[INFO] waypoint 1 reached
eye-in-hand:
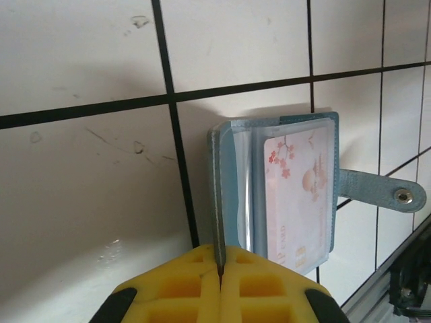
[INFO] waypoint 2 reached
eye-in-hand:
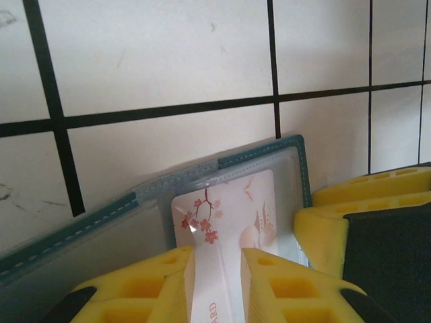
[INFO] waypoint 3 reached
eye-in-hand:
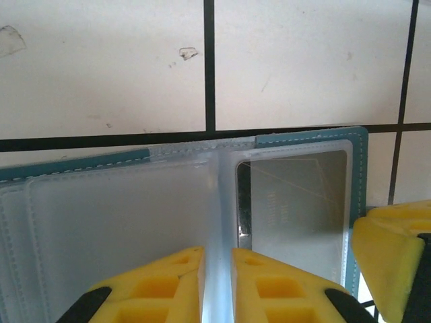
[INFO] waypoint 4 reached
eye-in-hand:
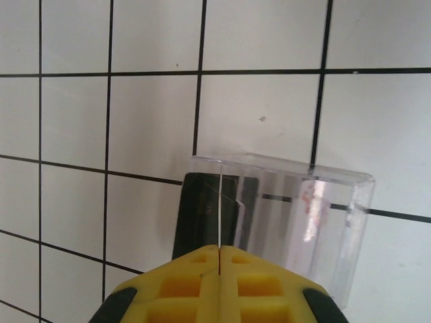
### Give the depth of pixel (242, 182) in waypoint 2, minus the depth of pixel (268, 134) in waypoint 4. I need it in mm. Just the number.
-89

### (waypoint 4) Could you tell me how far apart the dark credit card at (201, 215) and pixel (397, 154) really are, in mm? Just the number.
143

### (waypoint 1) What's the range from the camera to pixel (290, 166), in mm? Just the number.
148

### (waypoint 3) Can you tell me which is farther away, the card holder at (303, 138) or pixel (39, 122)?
card holder at (303, 138)

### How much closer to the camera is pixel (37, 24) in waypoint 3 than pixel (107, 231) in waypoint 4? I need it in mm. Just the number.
203

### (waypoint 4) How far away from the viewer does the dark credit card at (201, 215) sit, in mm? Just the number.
178

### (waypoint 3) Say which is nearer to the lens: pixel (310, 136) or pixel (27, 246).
pixel (27, 246)

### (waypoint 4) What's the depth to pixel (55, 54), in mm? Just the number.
291

